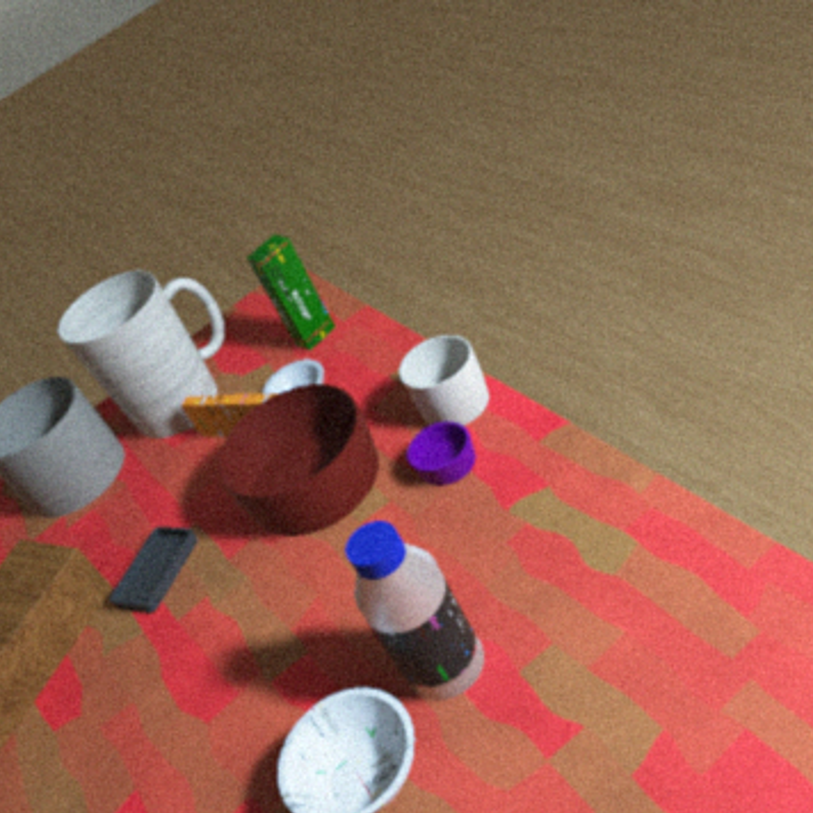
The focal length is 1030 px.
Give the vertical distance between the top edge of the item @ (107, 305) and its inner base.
About 4.5 inches.
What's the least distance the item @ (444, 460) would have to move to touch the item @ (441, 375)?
About 0.4 inches.
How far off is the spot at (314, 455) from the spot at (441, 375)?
About 4.6 inches.
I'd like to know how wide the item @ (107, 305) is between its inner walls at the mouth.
About 3.5 inches.
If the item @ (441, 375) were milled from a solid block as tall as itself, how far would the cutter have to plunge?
About 1.7 inches.
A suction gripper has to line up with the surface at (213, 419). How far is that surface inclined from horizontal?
About 90 deg.
